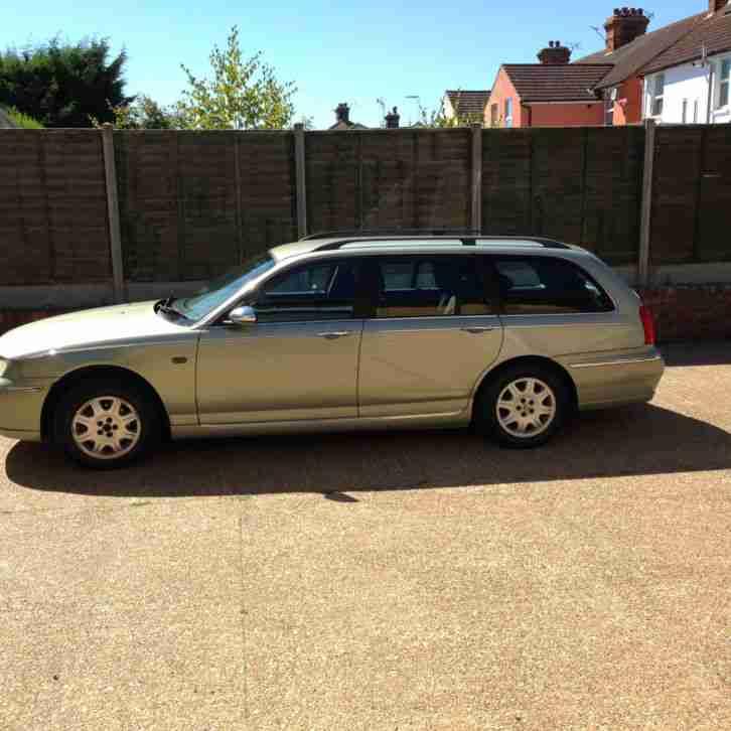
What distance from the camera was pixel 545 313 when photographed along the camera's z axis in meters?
6.46

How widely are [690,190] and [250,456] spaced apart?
713 cm

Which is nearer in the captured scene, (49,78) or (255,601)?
(255,601)

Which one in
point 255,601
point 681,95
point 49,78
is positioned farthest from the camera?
point 49,78

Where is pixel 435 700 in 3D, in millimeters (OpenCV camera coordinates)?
(266, 1272, 3287)

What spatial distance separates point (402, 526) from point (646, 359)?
2.67 m

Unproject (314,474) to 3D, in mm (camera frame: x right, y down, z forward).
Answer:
(-350, 752, 5957)

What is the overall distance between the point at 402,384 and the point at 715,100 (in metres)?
22.8

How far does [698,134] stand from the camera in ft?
34.8

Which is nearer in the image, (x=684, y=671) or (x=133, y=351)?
(x=684, y=671)

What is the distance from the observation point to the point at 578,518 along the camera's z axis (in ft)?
16.8

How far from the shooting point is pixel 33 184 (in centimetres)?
977

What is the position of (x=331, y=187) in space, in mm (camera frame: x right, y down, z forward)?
(-401, -2110, 10273)

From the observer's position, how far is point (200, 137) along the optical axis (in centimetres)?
993

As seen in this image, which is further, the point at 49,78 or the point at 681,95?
the point at 49,78

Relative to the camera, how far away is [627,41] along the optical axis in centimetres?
4159

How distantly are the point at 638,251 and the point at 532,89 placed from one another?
2892 cm

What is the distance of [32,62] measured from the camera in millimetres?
39875

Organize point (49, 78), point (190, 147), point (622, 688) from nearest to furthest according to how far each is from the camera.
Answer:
point (622, 688) → point (190, 147) → point (49, 78)

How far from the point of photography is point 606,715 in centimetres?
318

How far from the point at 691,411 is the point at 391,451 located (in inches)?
112

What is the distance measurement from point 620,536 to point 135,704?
278cm

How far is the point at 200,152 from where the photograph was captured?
32.7 feet
